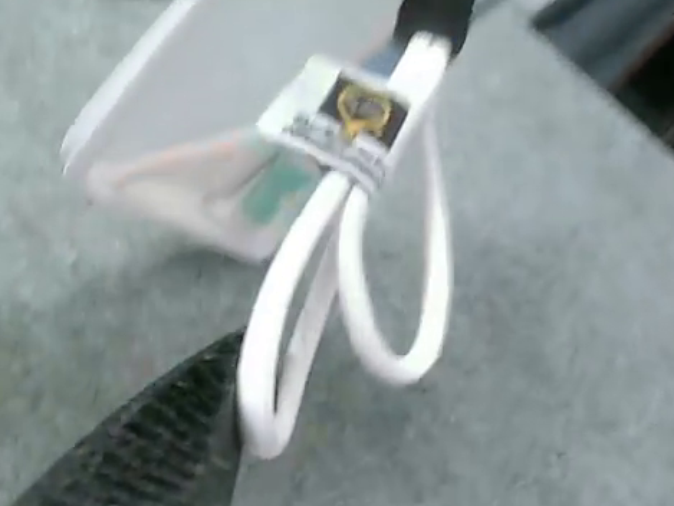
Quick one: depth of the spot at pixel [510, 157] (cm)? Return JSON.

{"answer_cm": 45.6}

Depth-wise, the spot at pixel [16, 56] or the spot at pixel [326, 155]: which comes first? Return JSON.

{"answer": "spot at pixel [326, 155]"}

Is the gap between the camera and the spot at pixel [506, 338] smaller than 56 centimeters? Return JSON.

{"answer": true}

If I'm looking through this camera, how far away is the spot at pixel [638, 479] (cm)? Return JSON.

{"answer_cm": 37.7}

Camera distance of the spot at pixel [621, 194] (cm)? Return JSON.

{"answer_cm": 47.1}

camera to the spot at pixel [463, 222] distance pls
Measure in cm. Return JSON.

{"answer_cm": 42.0}

